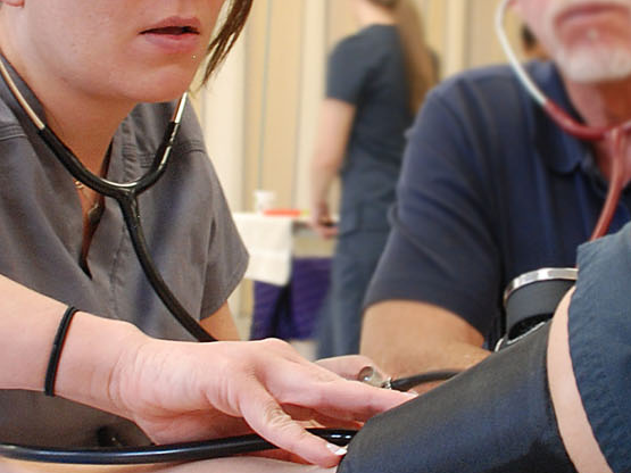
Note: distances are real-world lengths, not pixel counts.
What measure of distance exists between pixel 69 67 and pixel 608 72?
0.74m

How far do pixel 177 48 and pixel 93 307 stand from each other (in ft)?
0.68

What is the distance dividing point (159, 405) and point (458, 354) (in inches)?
28.5

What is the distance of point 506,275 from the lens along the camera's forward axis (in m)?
1.65

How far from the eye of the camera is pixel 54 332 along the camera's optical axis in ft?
2.73

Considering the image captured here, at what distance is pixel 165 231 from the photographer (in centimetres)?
119

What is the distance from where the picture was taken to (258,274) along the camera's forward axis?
12.2ft

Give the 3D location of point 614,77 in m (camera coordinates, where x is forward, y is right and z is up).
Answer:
(1.59, 0.33, 0.18)

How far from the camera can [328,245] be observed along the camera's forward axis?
4011 mm

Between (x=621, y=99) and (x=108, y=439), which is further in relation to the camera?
(x=621, y=99)

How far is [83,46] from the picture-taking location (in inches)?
41.6

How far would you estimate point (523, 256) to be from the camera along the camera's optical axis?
163 cm

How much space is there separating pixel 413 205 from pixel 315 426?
0.81 m

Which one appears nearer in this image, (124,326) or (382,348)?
(124,326)

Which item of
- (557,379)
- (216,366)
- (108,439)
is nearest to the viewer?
(557,379)

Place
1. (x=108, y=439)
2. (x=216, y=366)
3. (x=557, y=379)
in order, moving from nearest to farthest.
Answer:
1. (x=557, y=379)
2. (x=216, y=366)
3. (x=108, y=439)

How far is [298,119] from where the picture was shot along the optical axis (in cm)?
538

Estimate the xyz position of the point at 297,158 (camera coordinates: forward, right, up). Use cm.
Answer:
(538, -7, 29)

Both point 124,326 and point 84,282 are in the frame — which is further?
point 84,282

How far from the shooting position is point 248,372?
2.67 ft

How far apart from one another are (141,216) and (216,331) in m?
0.15

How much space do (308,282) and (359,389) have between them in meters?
2.97

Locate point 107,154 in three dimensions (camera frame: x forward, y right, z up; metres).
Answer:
(1.18, -0.17, 0.07)
